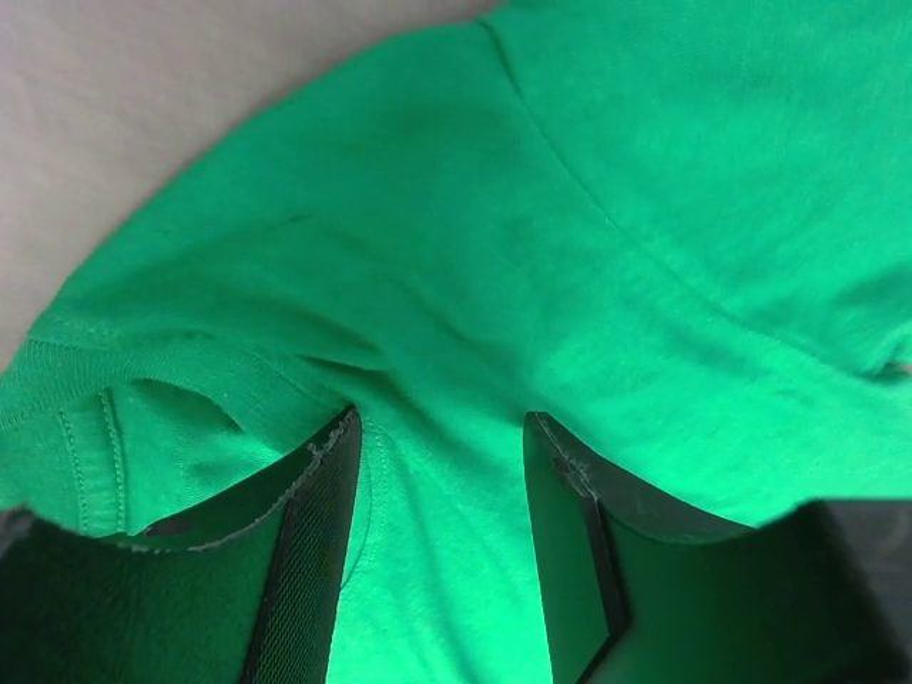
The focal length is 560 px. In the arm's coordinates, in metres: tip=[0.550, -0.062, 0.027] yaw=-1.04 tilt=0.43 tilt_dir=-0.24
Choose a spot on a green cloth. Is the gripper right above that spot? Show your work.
Green cloth: at (622, 217)
Where the gripper would land: (433, 391)
Error right in the image: about 0.054 m
Error up in the image: about 0.044 m
Image right, in the arm's axes = (cos(yaw), sin(yaw)) = (cos(-1.04), sin(-1.04)) = (0.506, -0.862)
Image up, in the arm's axes = (-sin(yaw), cos(yaw)) = (0.862, 0.506)
Move = error right * image right + error up * image up = 0.054 * (0.506, -0.862) + 0.044 * (0.862, 0.506) = (0.065, -0.024) m
Target = tip + move = (0.550, -0.062) + (0.065, -0.024) = (0.615, -0.086) m
Length of the move = sqrt(0.065^2 + (-0.024)^2) = 0.069 m
Lined up (within 0.02 m)? 0.069 >= 0.02, so no
